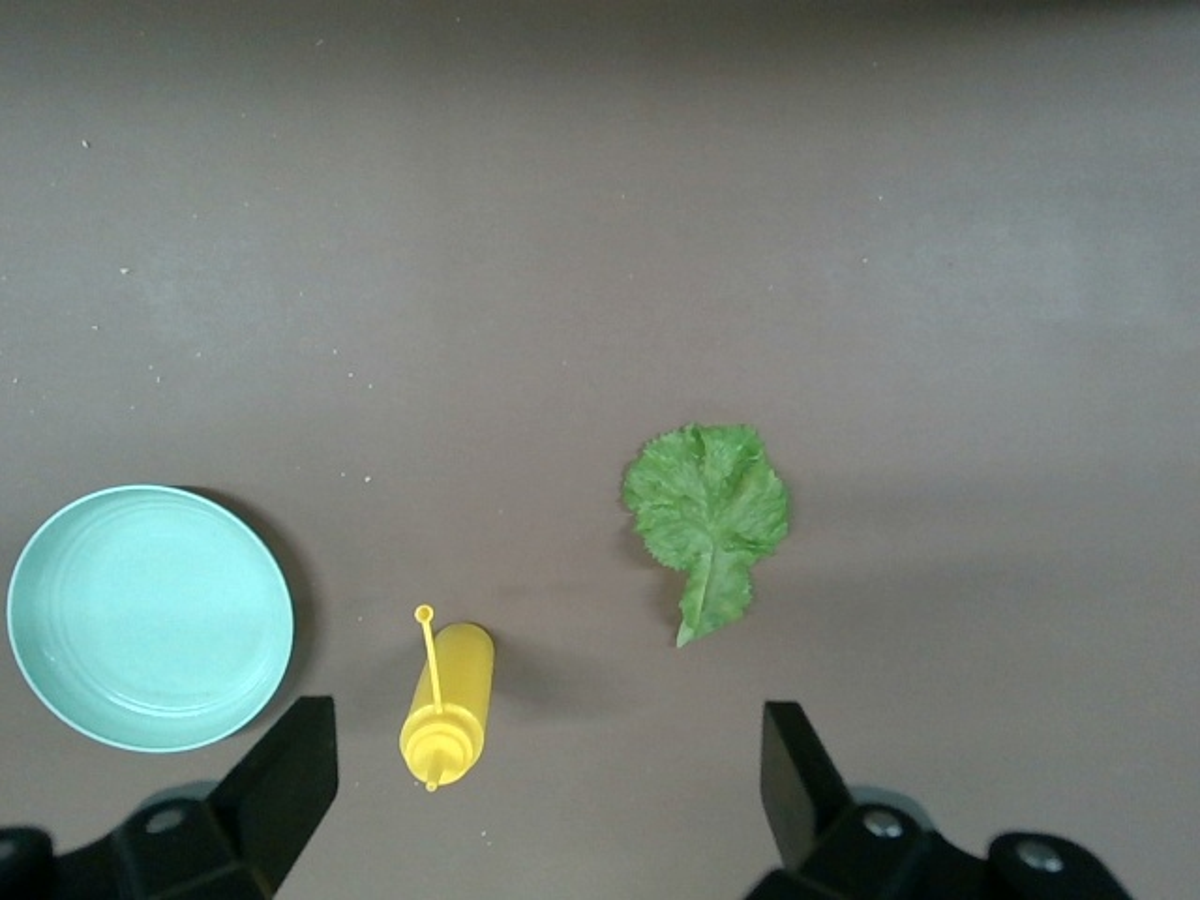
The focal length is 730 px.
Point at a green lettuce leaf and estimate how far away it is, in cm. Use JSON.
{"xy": [705, 497], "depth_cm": 54.0}
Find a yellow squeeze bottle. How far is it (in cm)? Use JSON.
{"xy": [443, 730], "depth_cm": 40.4}
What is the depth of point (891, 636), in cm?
56.8
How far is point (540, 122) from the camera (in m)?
0.510
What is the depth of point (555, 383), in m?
0.533
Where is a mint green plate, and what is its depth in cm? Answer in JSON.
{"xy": [147, 600], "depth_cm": 53.3}
